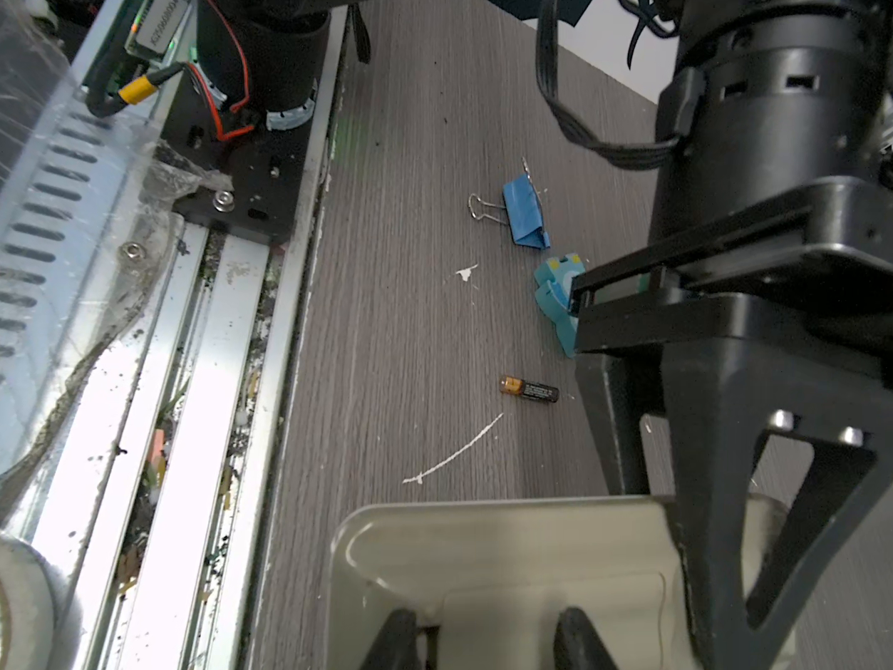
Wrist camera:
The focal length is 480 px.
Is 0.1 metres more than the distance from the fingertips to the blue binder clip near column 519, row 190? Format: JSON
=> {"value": false}
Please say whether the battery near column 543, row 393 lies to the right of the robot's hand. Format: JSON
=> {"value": true}
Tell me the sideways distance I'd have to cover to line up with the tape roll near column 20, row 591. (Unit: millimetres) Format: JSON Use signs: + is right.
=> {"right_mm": -149}
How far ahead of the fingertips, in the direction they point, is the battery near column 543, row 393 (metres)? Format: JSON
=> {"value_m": 0.218}
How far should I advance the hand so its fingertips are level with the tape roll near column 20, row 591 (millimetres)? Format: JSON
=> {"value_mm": 46}
